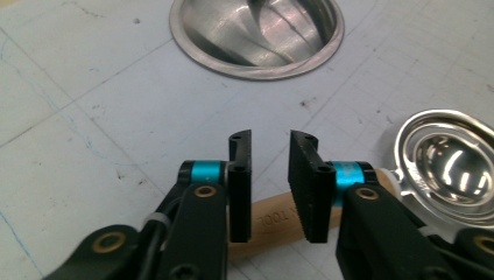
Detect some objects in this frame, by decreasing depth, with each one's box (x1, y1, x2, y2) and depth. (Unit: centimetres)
stainless steel bowl: [170, 0, 344, 80]; 20.2 cm
stainless steel bowl: [394, 110, 494, 229]; 15.3 cm

